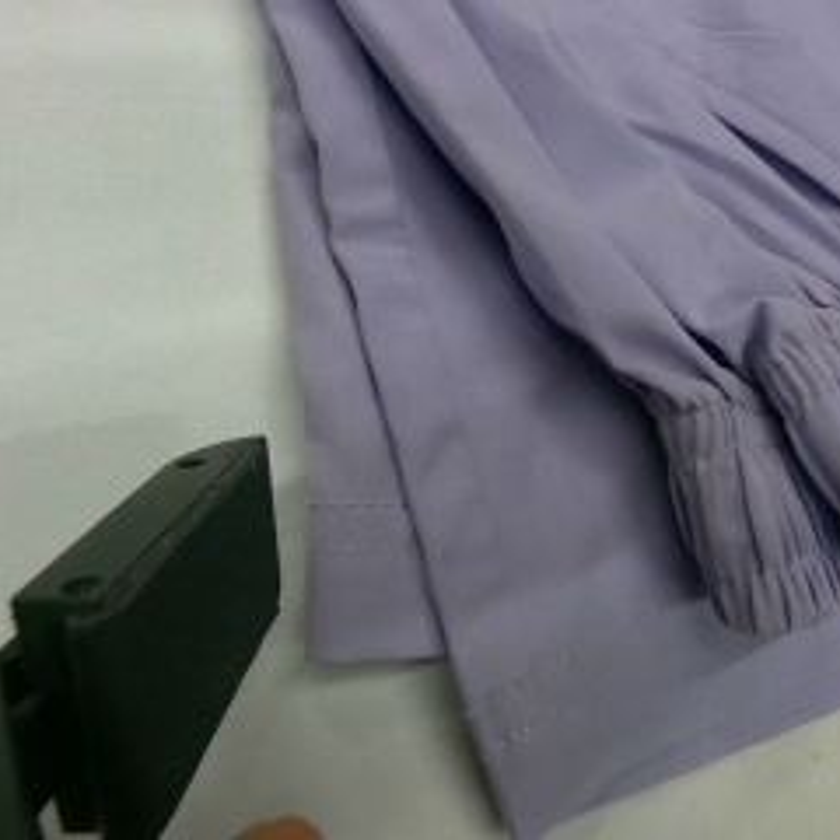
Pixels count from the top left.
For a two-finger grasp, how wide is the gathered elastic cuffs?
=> around 0.022 m
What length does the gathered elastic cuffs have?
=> around 0.036 m
